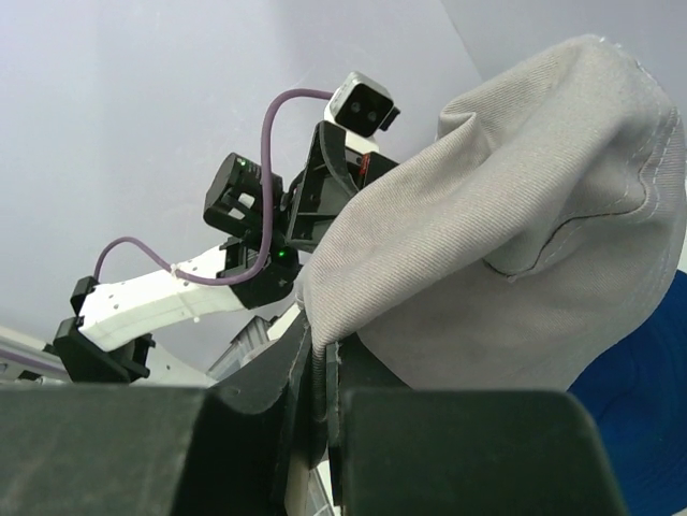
Q1. Checking: how far is the spot at pixel column 208, row 144 from my camera right now?
A1. 76.9 centimetres

Q2. Please compute the straight-line distance between the spot at pixel column 625, row 43 and the spot at pixel column 287, row 287.
A2. 54.2 centimetres

Q3. how far is it the spot at pixel column 208, row 144 to the spot at pixel column 31, row 47
A3. 28.2 centimetres

